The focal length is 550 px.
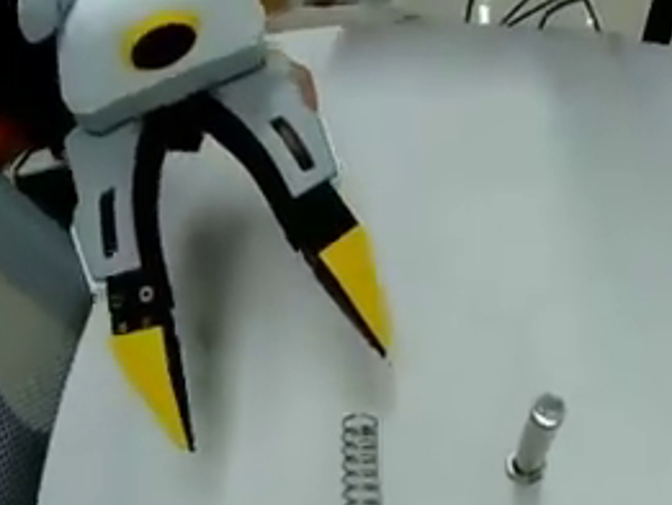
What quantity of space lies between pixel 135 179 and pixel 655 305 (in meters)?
0.25

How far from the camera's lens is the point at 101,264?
198mm

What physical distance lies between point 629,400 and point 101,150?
0.25 metres

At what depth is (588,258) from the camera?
27.0 cm

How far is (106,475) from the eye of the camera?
9.39 inches

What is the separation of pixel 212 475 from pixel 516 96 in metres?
0.32

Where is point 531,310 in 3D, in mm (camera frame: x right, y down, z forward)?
(96, 27, 255)

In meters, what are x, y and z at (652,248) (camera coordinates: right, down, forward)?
(0.173, -0.009, 0.269)

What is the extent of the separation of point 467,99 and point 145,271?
0.886ft

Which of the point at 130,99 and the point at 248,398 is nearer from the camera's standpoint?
the point at 130,99

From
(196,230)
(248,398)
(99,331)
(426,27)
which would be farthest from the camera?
(426,27)

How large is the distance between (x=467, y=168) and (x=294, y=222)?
0.516ft

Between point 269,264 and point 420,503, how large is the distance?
15.5cm

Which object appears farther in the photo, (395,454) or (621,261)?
(621,261)

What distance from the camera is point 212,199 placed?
13.77 inches

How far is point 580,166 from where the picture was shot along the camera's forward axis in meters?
0.32

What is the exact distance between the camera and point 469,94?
1.265ft

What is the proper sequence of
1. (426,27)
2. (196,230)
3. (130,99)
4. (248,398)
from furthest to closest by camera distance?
1. (426,27)
2. (196,230)
3. (248,398)
4. (130,99)

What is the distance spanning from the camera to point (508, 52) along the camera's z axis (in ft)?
1.39

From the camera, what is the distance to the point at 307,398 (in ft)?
0.80

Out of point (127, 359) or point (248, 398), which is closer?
point (127, 359)

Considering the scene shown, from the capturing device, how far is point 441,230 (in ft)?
0.98

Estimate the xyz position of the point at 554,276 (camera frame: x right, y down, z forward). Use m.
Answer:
(0.112, 0.010, 0.266)
